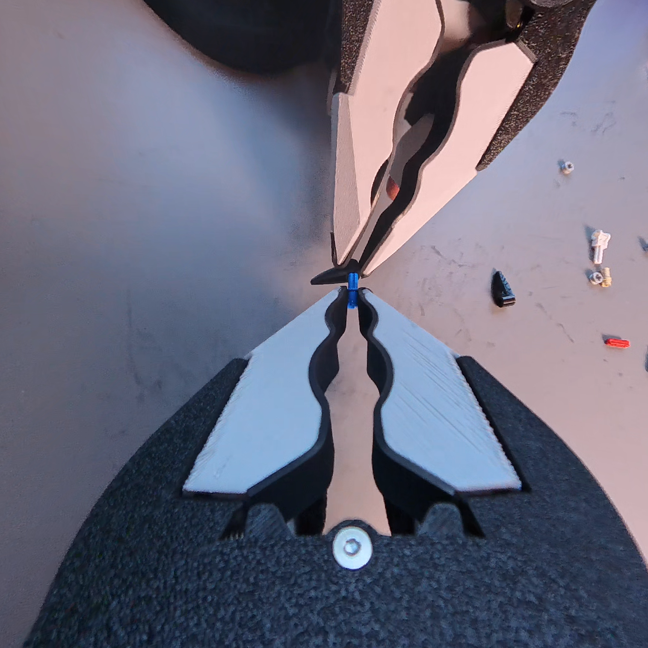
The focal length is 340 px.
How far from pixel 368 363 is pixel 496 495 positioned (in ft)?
0.205

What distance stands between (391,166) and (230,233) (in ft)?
0.314

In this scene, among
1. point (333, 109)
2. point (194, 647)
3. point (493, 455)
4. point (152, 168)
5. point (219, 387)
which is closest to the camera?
point (194, 647)

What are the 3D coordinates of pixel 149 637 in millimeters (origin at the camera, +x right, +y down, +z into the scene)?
(-22, 39, 45)

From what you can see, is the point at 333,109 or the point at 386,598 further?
the point at 333,109

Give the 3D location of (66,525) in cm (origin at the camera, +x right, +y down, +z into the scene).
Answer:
(-9.5, 7.5, 13.8)

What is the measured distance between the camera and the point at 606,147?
245 millimetres

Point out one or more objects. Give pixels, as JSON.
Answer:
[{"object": "little blue pin", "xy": [351, 284]}]

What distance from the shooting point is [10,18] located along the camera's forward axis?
0.183 m

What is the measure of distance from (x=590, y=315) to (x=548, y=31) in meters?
0.159

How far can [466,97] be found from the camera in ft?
0.411

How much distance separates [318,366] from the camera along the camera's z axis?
0.095 metres

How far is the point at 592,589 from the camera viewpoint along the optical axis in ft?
0.154

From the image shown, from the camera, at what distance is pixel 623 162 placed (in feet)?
0.802

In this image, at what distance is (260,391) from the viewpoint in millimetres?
87

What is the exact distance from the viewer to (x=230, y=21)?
0.613 ft

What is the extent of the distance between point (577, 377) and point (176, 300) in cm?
22.4

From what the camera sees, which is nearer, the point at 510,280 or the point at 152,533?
the point at 152,533
